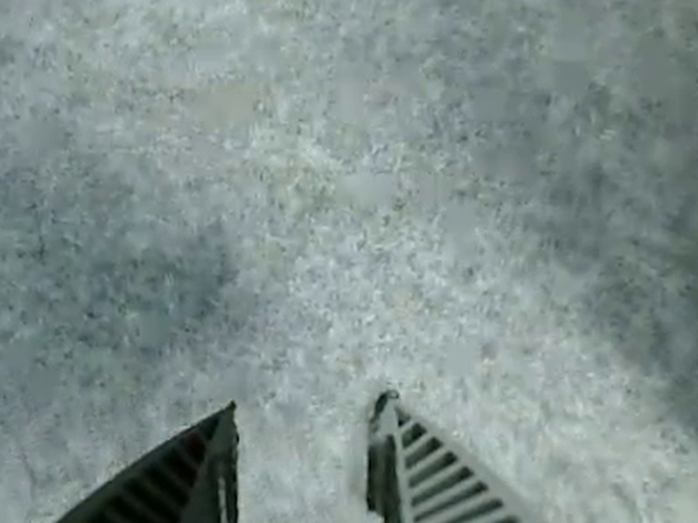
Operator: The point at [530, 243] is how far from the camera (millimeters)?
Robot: Maybe 178 millimetres.
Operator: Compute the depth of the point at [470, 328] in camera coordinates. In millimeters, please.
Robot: It's 173 millimetres away.
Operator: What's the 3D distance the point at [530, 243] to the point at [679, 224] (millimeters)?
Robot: Approximately 33 millimetres.
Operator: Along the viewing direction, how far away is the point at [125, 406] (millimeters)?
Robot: 166 millimetres or so.
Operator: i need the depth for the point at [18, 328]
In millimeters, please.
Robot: 169 millimetres from the camera.
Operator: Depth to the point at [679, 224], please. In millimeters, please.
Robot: It's roughly 181 millimetres from the lens.
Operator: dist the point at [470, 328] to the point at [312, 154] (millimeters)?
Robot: Approximately 53 millimetres.
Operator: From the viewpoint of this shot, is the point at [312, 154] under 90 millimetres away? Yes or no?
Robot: No.
